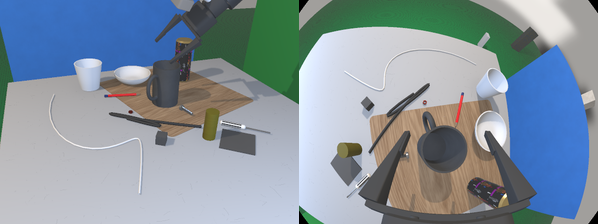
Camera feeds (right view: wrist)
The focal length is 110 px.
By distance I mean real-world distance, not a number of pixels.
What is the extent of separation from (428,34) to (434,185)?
50.3 cm

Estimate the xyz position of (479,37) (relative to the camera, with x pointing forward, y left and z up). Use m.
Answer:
(1.663, -0.566, 1.358)

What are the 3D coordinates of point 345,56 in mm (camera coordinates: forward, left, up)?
(229, 353, 189)

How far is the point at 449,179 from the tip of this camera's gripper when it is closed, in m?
0.193

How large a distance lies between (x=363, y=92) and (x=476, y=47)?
0.456 metres

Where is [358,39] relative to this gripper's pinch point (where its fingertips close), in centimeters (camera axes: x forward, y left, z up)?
(13.6, 33.6, 29.8)

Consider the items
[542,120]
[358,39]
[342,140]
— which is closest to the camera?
[342,140]

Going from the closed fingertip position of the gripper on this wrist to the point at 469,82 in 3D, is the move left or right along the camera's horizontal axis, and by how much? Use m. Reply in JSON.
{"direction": "right", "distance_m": 0.070}

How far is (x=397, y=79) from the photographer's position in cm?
27.5

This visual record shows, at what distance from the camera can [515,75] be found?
0.592 meters

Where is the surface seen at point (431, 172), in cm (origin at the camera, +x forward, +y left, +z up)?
(24.0, 4.1, -14.6)

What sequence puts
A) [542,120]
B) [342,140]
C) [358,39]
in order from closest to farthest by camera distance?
[342,140] → [358,39] → [542,120]

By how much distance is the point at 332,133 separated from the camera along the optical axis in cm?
17.4

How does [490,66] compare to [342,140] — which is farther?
[490,66]

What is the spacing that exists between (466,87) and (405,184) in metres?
0.323

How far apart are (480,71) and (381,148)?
1.294ft

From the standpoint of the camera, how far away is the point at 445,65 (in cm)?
33.6

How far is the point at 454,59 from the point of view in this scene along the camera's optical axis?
0.358 m

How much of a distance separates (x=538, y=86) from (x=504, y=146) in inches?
15.19

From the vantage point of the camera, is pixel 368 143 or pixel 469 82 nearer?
pixel 368 143

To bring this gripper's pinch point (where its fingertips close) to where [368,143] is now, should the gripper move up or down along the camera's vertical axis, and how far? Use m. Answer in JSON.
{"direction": "down", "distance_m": 0.050}

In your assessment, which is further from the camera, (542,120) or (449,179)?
(542,120)

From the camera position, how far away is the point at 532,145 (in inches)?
17.26

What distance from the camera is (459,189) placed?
24.7 centimetres

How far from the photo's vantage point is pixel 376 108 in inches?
9.35

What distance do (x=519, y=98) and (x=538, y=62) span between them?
24.3 cm

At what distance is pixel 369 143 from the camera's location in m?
0.211
